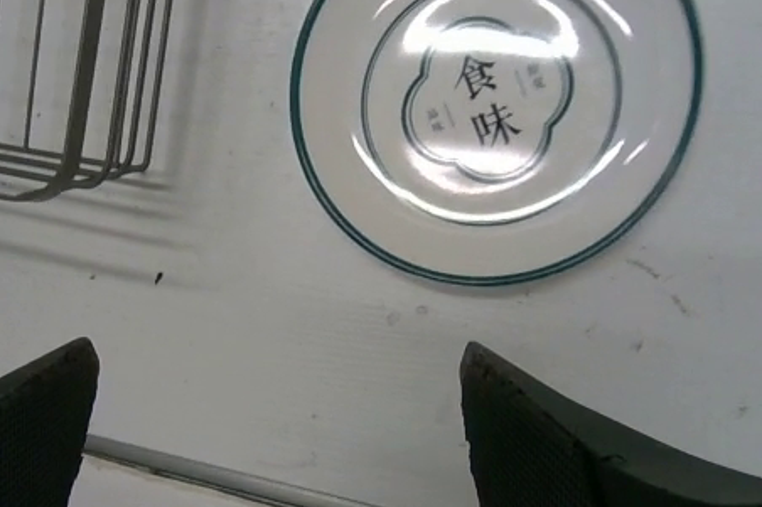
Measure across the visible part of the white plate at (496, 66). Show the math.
Real size ~ 18.0 cm
Edges: (292, 82), (700, 82)
Size in pixels = 700 - 292 = 408 px
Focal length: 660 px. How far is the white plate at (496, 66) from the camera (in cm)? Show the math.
Distance from the camera = focal length * real size / size in pixels = 660 * 18.0 / 408 = 29.1 cm
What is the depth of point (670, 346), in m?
0.296
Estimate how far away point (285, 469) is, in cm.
35.9
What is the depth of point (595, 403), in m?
0.308
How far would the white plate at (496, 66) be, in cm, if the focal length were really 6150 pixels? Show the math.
Distance from the camera = focal length * real size / size in pixels = 6150 * 18.0 / 408 = 271.3 cm
